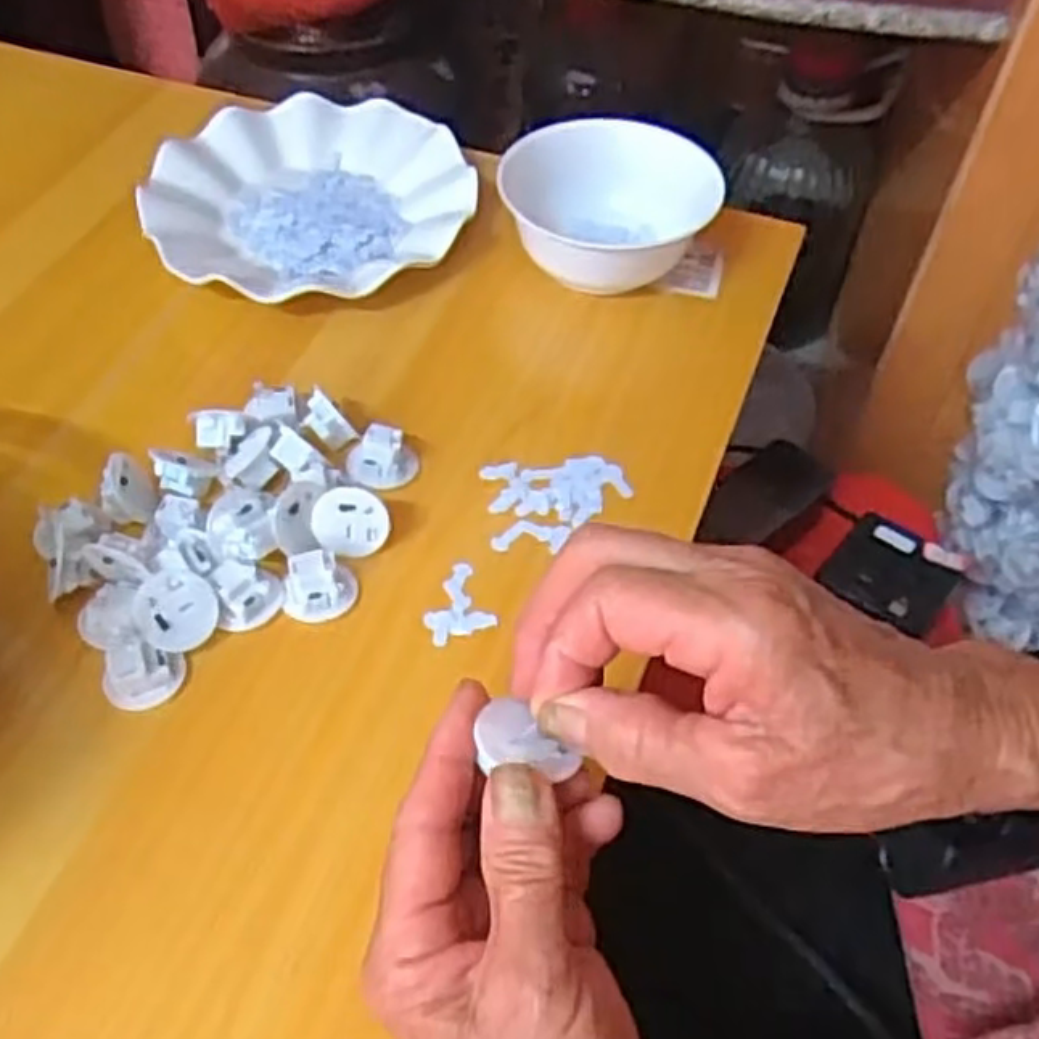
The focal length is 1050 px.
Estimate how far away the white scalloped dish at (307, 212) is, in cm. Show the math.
Opposite edges: (135, 206), (478, 189)
Real size ≈ 19.7 cm
Apparent size = √((478 − 135)² + (206 − 189)²) = 343 px
Distance = focal length × real size ÷ apparent size = 1050 × 19.7 ÷ 343 = 60.3 cm
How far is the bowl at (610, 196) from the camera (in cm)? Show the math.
Opposite edges: (497, 190), (724, 190)
Real size ≈ 12.3 cm
Apparent size = 724 − 497 = 227 px
Distance = focal length × real size ÷ apparent size = 1050 × 12.3 ÷ 227 = 56.9 cm
